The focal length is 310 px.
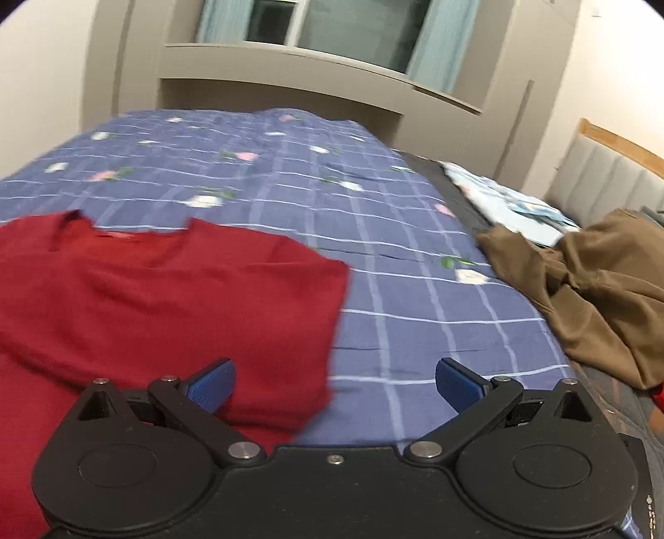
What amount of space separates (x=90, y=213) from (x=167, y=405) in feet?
1.253

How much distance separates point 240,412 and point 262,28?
7.762 feet

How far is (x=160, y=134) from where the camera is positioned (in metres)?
0.645

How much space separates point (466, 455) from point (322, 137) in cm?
90.2

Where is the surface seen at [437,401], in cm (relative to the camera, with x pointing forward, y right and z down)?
(20.6, 7.3, 8.5)

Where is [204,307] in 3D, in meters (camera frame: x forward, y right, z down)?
(0.214, -0.097, 0.016)

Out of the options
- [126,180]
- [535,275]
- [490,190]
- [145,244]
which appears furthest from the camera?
[490,190]

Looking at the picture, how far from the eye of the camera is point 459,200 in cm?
79.0

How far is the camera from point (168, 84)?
1.269 metres

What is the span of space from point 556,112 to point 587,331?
1.967 metres

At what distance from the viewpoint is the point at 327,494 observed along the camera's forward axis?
0.145ft

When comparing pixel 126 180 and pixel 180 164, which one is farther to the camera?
pixel 180 164

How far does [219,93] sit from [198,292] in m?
1.678

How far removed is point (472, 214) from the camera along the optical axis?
0.736 metres

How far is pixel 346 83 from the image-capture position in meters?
1.365

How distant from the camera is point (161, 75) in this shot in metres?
1.167

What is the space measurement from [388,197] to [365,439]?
438mm

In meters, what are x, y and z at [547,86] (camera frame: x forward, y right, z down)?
(1.347, 1.373, -1.290)

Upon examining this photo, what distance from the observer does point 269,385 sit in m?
0.172

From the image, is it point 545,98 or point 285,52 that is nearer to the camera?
point 285,52

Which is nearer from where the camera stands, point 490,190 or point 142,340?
point 142,340

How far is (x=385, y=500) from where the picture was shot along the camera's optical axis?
0.042 m

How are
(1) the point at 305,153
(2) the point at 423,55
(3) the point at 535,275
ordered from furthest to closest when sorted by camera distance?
(2) the point at 423,55
(1) the point at 305,153
(3) the point at 535,275
